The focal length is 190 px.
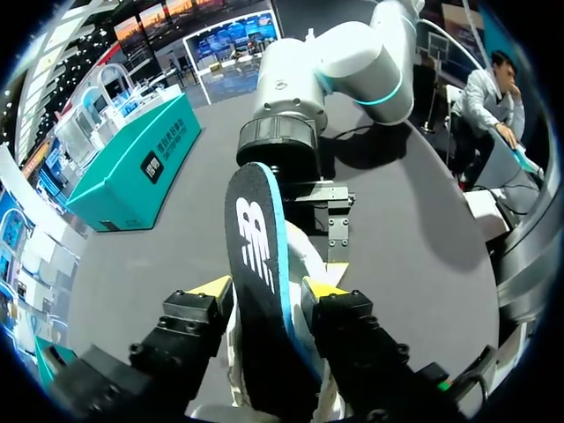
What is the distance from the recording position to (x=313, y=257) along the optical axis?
0.13 meters

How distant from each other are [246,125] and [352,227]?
0.18m

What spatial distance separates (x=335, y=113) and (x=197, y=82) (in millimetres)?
5851

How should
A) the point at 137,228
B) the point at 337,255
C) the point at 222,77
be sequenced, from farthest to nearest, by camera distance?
the point at 222,77
the point at 137,228
the point at 337,255

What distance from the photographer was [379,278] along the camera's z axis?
0.623 feet

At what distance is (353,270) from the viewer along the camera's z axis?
8.04 inches

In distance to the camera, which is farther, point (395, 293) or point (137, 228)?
point (137, 228)

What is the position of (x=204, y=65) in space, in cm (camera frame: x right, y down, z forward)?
(-221.7, -449.0, 414.3)

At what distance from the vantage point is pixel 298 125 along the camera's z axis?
0.13m

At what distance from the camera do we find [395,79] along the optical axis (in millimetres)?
162

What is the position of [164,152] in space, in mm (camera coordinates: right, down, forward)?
(-252, -131, 354)

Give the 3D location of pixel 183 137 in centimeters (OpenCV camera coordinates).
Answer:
(-24.4, -19.6, 42.5)

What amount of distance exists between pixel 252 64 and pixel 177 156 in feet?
17.15

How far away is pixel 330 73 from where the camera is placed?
18.4cm

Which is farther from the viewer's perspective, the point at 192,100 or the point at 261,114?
the point at 192,100

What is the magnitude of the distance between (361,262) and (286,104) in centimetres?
20.6

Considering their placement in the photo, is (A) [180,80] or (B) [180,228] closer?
(B) [180,228]

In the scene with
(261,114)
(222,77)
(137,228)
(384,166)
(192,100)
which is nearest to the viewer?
(261,114)

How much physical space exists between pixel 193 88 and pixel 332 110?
5.56 metres

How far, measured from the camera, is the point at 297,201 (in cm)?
17.9

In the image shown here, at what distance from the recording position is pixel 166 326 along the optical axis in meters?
0.06

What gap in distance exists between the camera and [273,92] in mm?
187

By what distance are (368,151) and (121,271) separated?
554 mm
